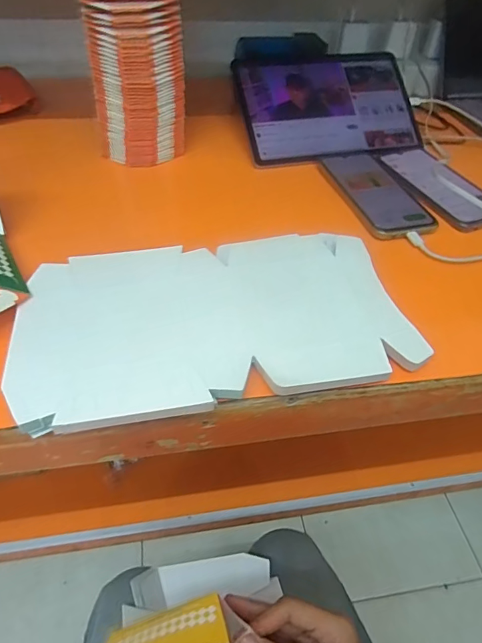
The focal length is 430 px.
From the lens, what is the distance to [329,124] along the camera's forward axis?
0.59 meters

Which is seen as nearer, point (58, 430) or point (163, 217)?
point (58, 430)

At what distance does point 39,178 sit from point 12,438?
0.36 m

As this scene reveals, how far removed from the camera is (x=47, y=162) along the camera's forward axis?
0.56 m

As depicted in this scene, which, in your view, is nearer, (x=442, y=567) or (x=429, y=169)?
(x=429, y=169)

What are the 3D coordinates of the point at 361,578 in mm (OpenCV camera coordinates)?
(283, 604, 1018)

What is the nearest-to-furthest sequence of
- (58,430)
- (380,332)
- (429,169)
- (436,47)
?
(58,430) < (380,332) < (429,169) < (436,47)

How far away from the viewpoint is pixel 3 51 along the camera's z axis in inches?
28.74

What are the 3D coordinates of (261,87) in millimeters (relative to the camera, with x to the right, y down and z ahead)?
(28, -316, 586)

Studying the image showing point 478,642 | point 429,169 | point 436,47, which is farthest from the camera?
point 478,642

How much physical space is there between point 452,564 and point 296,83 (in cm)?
107.6

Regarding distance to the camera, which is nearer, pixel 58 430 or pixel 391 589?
pixel 58 430

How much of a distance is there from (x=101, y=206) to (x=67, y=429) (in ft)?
1.09

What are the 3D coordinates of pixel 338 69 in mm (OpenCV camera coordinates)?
(138, -358, 615)

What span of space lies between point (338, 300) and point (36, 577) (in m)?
0.98

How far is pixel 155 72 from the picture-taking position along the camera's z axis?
492 millimetres

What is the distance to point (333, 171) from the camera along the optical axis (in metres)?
0.55

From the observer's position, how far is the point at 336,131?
23.30 inches

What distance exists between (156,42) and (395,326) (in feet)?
1.31

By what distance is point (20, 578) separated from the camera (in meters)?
0.95

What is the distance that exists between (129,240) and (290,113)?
281mm

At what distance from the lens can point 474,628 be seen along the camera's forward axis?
0.91 m

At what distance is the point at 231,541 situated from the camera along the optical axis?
1027 millimetres
